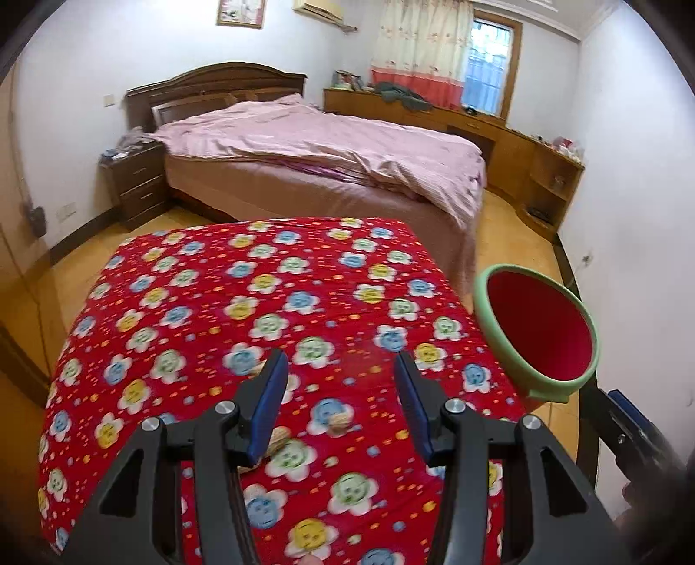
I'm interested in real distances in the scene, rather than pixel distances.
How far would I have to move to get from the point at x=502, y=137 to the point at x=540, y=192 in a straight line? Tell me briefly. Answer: Somewhere around 74.4 cm.
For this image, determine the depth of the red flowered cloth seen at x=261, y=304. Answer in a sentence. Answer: I'd say 31.1 cm.
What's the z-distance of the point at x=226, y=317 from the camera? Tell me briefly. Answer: 29.0 cm from the camera.
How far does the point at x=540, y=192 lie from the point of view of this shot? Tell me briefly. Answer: Roughly 202.0 cm from the viewpoint.
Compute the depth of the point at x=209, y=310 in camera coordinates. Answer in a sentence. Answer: That's 29.5 cm.
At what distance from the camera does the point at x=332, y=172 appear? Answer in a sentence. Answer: The point at x=332, y=172 sits about 96.9 cm away.
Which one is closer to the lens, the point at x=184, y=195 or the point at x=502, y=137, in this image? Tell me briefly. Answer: The point at x=184, y=195, I think.
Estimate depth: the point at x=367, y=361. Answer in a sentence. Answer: I'd estimate 26.8 cm.
